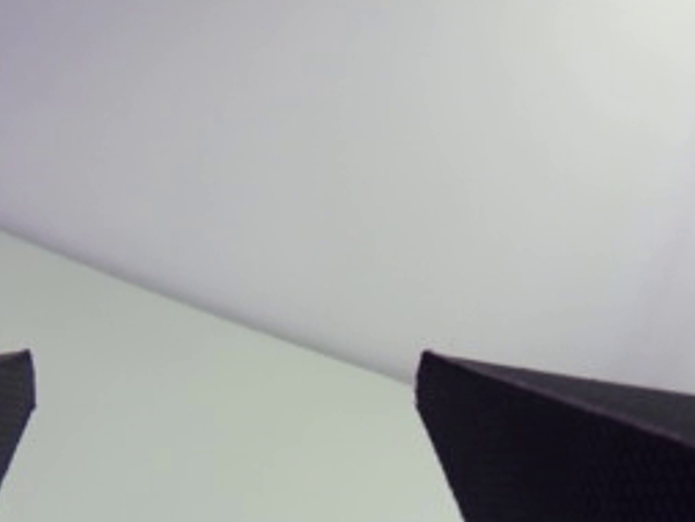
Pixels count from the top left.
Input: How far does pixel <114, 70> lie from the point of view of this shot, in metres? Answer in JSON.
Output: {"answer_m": 0.717}
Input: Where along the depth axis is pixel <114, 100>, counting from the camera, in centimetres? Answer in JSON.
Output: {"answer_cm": 72.6}
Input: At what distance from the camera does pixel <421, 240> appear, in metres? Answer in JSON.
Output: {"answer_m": 0.792}
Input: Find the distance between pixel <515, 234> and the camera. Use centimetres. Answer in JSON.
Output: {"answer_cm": 79.7}
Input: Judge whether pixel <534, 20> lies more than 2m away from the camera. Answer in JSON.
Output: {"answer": false}
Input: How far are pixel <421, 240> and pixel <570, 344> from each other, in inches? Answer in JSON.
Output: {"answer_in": 10.5}
